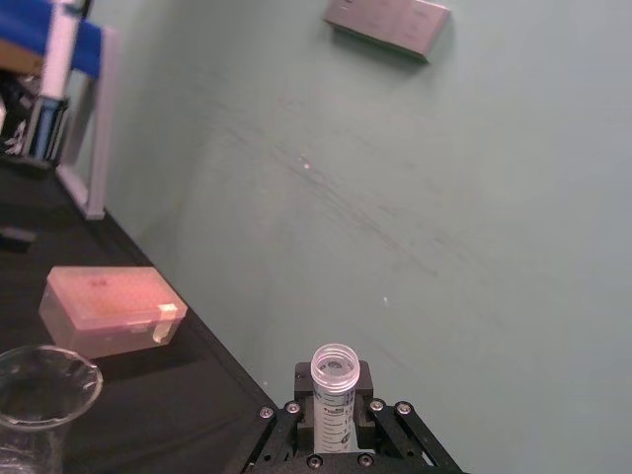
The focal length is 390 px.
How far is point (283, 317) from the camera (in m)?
0.874
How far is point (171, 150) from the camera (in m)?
1.100
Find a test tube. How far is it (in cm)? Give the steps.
Location: (334, 360)
Endpoints: (314, 398), (354, 398)
Size in the image = 354 − 314 = 40 px
Physical size ≈ 1.4 cm
Depth = focal length × physical size ÷ size in the image = 390 × 1.4 ÷ 40 = 13.7 cm
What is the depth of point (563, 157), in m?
0.591
